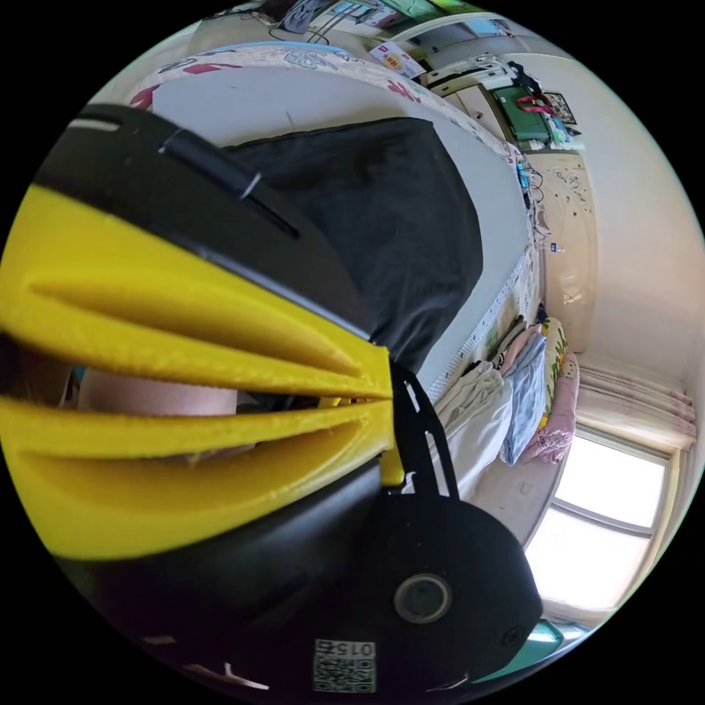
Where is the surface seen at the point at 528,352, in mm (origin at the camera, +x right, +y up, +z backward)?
(686, 28, -647)

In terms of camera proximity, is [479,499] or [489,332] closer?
[489,332]

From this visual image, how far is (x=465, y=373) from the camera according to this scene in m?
0.528

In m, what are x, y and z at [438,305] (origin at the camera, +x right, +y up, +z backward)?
(0.139, 0.090, -0.318)

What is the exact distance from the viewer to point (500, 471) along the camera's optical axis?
1375 millimetres

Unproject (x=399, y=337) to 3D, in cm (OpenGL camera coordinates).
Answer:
(6.0, 3.0, -27.0)

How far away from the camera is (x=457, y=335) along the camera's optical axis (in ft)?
1.407

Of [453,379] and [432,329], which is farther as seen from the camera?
[453,379]

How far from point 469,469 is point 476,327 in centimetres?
37.1

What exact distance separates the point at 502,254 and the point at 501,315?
0.228m

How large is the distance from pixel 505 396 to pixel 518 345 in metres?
0.350

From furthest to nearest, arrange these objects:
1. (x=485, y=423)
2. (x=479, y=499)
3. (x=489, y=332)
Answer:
(x=479, y=499)
(x=489, y=332)
(x=485, y=423)

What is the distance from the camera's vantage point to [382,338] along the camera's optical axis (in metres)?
0.249

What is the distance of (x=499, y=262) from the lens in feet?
1.859

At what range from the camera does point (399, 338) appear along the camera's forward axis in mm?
269

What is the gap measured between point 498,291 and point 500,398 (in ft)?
1.226

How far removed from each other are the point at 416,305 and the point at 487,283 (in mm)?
391

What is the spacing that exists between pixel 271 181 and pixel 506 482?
212.2cm

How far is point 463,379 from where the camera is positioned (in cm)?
49.8

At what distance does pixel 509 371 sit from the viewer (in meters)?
0.588

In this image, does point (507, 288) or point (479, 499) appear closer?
point (507, 288)

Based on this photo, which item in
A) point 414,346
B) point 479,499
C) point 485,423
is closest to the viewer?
point 414,346

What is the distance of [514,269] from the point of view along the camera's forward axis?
28.92 inches
